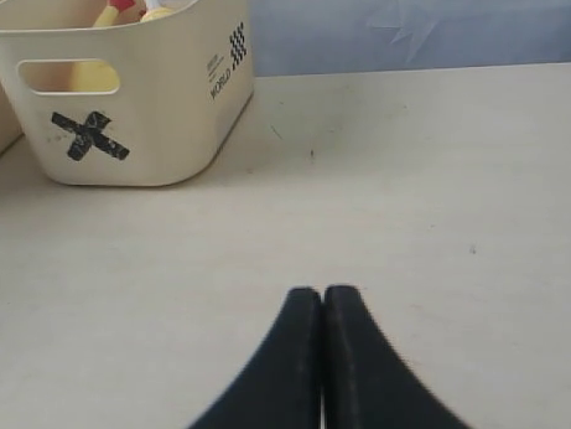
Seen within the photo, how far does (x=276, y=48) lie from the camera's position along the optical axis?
82.4 centimetres

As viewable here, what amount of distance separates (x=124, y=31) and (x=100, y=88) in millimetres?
75

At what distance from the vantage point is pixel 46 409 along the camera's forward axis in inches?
14.02

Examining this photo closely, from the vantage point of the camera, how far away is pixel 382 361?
0.089m

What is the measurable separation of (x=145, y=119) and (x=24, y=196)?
14.4 centimetres

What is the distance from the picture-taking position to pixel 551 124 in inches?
21.19

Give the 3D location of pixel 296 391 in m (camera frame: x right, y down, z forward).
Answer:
(0.002, 0.023, 0.082)

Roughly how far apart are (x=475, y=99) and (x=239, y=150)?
24.0cm

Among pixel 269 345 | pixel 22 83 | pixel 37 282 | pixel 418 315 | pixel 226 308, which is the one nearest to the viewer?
pixel 269 345

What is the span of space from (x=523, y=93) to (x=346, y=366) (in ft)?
1.882

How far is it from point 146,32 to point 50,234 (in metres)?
0.177

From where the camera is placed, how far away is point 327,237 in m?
0.445

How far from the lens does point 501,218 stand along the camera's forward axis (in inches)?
17.25

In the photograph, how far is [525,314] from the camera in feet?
1.189

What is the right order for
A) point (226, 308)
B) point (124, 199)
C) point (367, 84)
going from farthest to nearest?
point (367, 84) → point (124, 199) → point (226, 308)

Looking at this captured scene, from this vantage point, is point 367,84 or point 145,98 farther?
point 367,84

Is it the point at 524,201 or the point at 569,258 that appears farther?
the point at 524,201

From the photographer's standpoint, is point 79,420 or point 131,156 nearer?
point 79,420

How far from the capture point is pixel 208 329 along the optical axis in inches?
15.25

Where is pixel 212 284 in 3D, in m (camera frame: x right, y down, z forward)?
(-0.049, 0.047, 0.421)

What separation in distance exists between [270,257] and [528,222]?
0.186 metres

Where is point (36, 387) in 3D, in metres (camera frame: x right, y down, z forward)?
(-0.141, 0.098, 0.369)

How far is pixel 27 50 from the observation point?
45.3cm
